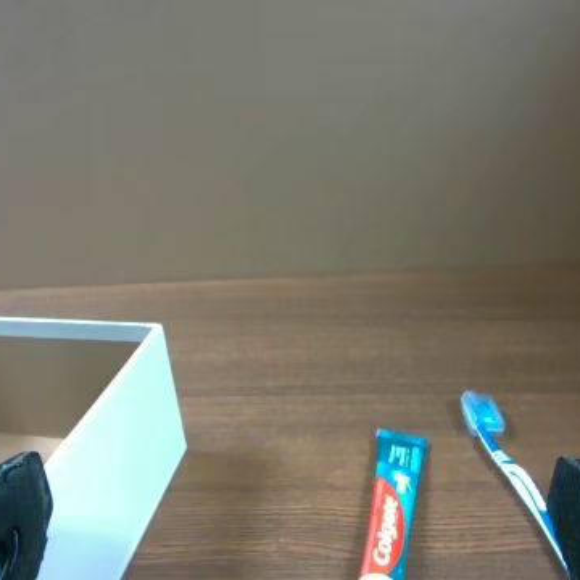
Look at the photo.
Is the left half of the image free of the toothpaste tube?
=> yes
To fix the centring error on the toothpaste tube, should the camera be rotated right or left?
=> right
